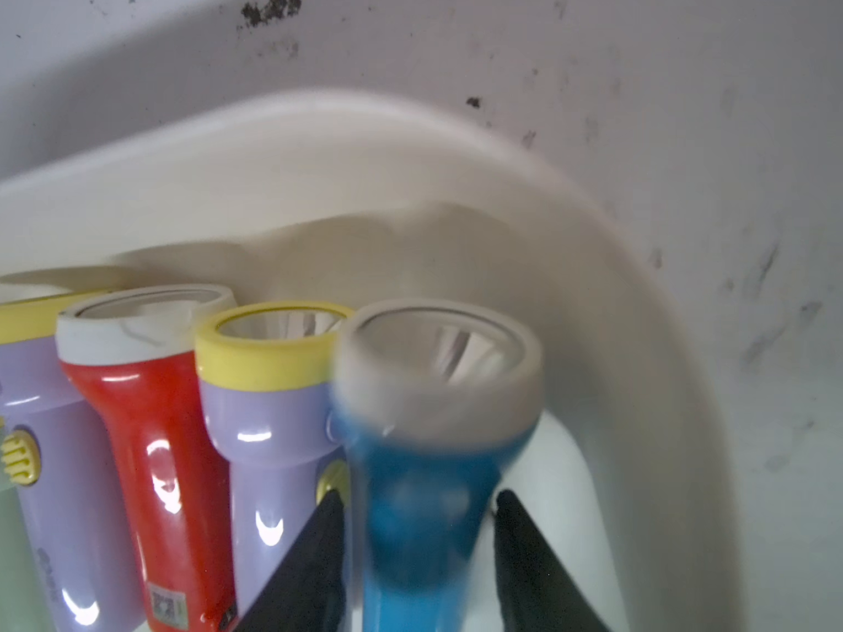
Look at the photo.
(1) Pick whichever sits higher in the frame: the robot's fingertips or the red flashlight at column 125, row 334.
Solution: the red flashlight at column 125, row 334
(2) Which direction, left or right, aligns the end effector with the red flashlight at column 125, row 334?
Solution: left
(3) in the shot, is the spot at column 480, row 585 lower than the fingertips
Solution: yes
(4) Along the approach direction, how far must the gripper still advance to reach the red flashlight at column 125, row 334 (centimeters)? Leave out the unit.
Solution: 2.1
